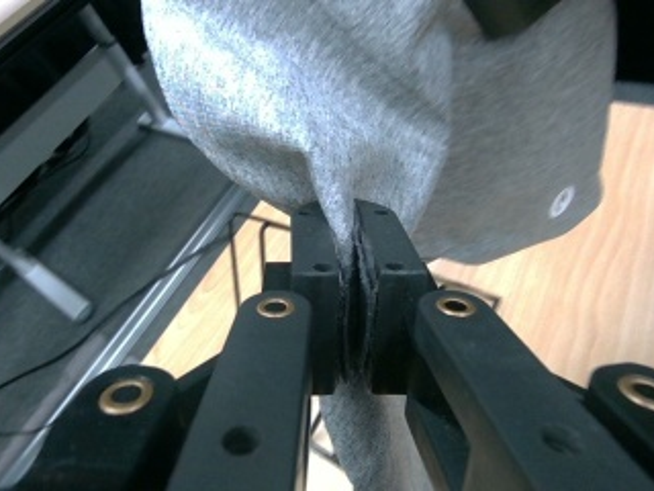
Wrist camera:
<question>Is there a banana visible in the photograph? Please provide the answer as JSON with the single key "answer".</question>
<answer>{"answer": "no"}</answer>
<question>distance from the cloth at pixel (366, 113) to pixel (219, 377) in centimetres? Leave out the unit.</question>
<answer>8.4</answer>
<question>Tell me the distance from the viewpoint to the cloth at pixel (366, 113). Answer in centimetres. Leave out the unit.</question>
<answer>11.9</answer>
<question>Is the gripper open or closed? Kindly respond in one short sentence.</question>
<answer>The gripper is closed.</answer>
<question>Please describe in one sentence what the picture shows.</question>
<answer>A black robotic gripper holds a piece of grey fabric above a light wooden surface, with a dark floor and metal furniture legs visible to the left.</answer>
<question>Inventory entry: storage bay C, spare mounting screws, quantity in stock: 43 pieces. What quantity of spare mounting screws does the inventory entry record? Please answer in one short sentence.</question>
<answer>The entry records 43 pieces.</answer>
<question>Please determine how far apart pixel (589, 309) and pixel (58, 434) are. Answer in centimetres. Leave out the unit.</question>
<answer>42.1</answer>
